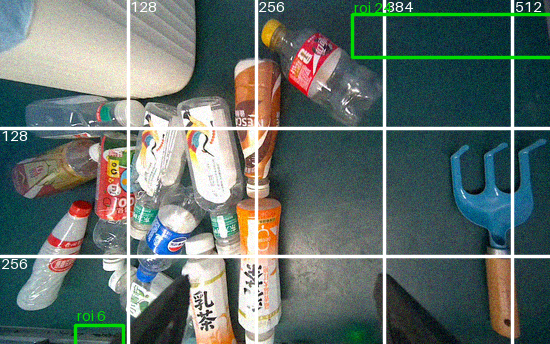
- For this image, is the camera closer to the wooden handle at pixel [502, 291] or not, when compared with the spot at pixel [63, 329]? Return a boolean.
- True
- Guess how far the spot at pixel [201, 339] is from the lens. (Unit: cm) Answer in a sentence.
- The camera sees the spot at pixel [201, 339] at a depth of 31.5 centimetres.
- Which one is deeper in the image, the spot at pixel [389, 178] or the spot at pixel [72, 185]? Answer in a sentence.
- Of the pair the spot at pixel [72, 185] and the spot at pixel [389, 178], the one farther out is the spot at pixel [72, 185].
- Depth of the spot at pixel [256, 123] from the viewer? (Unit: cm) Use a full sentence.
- The distance from the camera to the spot at pixel [256, 123] comes out to 25.9 centimetres.
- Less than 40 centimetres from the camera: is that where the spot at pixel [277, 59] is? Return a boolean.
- True
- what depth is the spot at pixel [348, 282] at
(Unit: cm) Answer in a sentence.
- The picture puts the spot at pixel [348, 282] at a depth of 29.8 centimetres.
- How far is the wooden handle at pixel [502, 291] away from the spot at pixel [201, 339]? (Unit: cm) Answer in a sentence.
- A string stretched from the wooden handle at pixel [502, 291] to the spot at pixel [201, 339] would measure 37.4 centimetres.
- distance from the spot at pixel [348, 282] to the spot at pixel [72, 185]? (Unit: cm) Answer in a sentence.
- The spot at pixel [348, 282] and the spot at pixel [72, 185] sit about 48.0 centimetres from each other.
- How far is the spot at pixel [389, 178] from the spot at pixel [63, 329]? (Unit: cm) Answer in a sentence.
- The distance separating the spot at pixel [389, 178] and the spot at pixel [63, 329] is roughly 70.4 centimetres.
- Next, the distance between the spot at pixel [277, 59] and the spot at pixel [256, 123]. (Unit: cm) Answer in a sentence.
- The distance from the spot at pixel [277, 59] to the spot at pixel [256, 123] is 10.3 centimetres.
